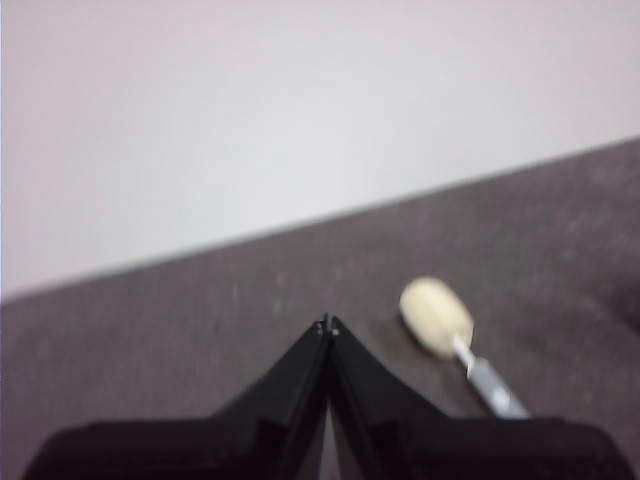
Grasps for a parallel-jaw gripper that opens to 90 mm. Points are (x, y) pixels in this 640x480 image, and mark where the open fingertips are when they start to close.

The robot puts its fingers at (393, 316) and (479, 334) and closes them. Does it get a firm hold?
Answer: Yes

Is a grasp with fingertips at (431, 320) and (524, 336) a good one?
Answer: No

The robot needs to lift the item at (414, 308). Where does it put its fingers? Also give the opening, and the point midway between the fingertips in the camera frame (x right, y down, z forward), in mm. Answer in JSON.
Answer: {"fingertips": [[409, 349], [485, 326]], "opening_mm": 78, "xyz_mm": [114, 92, 430]}

